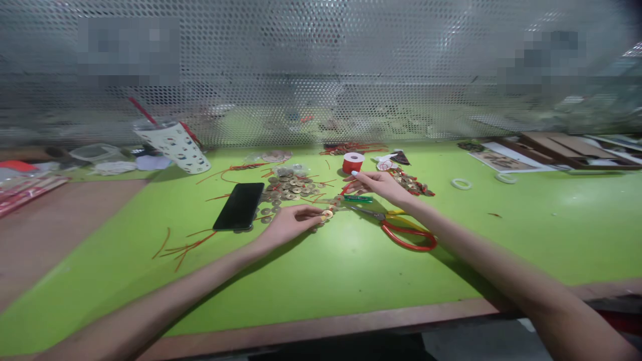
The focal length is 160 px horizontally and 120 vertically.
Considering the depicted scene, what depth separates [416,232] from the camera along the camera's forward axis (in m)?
0.324

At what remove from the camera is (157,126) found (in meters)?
0.353

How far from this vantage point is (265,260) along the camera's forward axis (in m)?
0.253

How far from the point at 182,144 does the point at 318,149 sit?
0.384 meters

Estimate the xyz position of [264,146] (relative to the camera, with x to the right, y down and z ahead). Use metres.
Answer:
(-0.226, -0.172, 0.604)

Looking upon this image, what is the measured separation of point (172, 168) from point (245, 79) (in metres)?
0.798

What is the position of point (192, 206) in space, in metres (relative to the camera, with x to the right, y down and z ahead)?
(-0.310, 0.083, 0.375)

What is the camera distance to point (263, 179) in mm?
450

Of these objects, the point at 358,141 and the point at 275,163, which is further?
the point at 358,141

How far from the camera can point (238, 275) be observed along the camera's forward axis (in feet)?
0.776

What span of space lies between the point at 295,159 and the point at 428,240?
0.454 metres

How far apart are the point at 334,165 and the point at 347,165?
6.4 cm

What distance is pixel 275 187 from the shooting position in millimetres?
421

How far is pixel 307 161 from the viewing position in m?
0.527

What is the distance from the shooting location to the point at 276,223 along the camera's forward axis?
0.267 meters

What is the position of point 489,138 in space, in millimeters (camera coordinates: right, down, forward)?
(730, -243, 693)

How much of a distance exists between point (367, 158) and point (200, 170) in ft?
1.737

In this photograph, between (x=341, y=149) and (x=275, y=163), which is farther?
(x=341, y=149)

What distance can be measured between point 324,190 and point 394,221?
189 mm

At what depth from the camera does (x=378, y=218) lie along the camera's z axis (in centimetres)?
34.5
